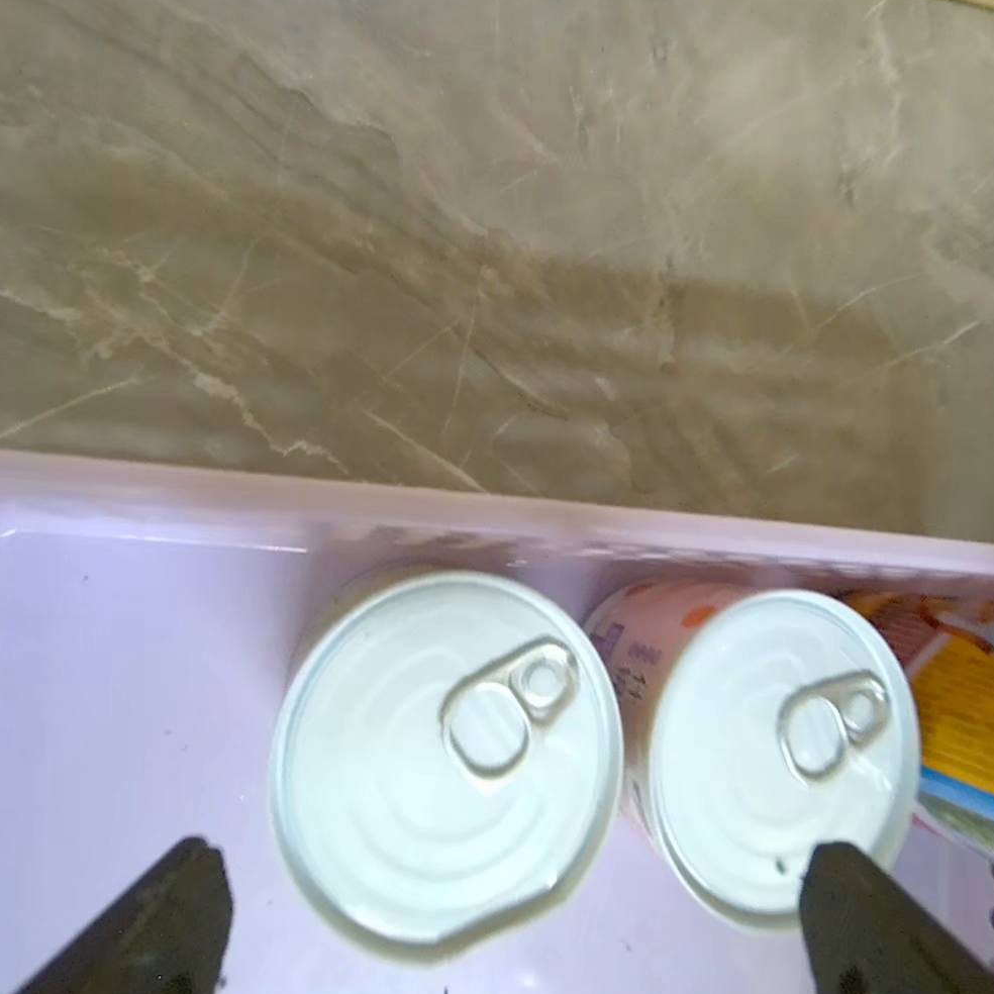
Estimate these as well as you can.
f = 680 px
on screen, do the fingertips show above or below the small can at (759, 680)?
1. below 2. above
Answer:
1
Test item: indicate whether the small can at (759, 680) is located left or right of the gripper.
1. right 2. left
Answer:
1
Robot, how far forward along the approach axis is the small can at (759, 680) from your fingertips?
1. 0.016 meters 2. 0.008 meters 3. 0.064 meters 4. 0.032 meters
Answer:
3
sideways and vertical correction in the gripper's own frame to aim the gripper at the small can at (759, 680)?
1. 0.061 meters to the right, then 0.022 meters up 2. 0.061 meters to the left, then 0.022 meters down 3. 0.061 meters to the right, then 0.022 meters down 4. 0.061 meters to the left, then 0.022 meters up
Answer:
3
